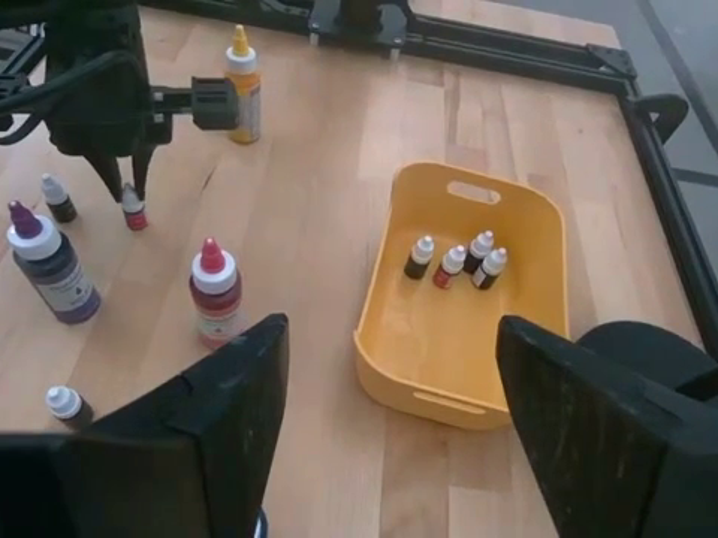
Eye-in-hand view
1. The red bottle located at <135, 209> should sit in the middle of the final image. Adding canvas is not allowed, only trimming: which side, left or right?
right
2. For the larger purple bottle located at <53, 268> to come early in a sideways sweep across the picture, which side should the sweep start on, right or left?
left
